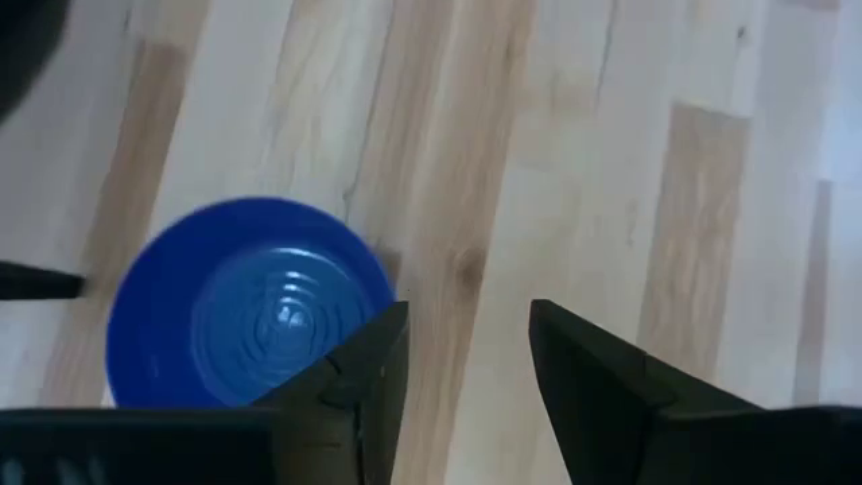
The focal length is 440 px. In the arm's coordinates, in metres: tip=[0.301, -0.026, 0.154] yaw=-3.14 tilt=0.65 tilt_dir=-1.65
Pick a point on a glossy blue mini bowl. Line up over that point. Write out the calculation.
Glossy blue mini bowl: at (256, 283)
Going straight down, the gripper lands at: (439, 354)
Error right in the image ≈ -0.094 m
Error up in the image ≈ 0.033 m
Image right, in the arm's axes = (cos(yaw), sin(yaw)) = (cos(-3.14), sin(-3.14)) = (-1.000, -0.002)
Image up, in the arm's axes = (-sin(yaw), cos(yaw)) = (0.002, -1.000)
Move = error right * image right + error up * image up = -0.094 * (-1.000, -0.002) + 0.033 * (0.002, -1.000) = (0.094, -0.033) m
Target = tip + move = (0.301, -0.026) + (0.094, -0.033) = (0.395, -0.059) m
Distance to move = sqrt(0.094^2 + (-0.033)^2) = 0.100 m
Lined up before moving (within 0.02 m)? 0.100 >= 0.02, so no
